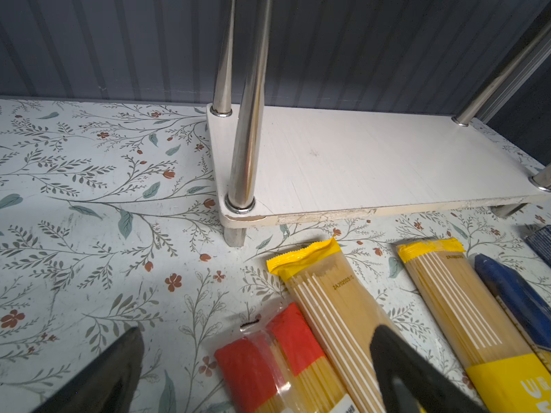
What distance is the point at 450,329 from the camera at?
Somewhere near 25.6cm.

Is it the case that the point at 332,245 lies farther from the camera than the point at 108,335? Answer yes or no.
Yes

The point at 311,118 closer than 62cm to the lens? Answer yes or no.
Yes

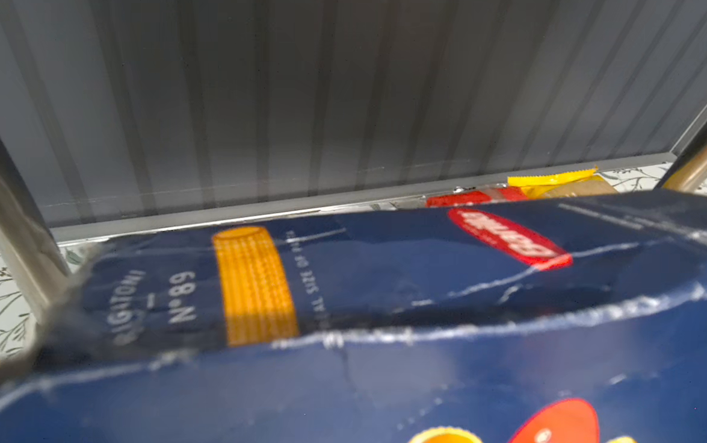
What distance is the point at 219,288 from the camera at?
Somewhere near 7.4cm.

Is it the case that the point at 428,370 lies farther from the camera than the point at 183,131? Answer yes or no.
No

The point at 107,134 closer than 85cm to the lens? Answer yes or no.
Yes

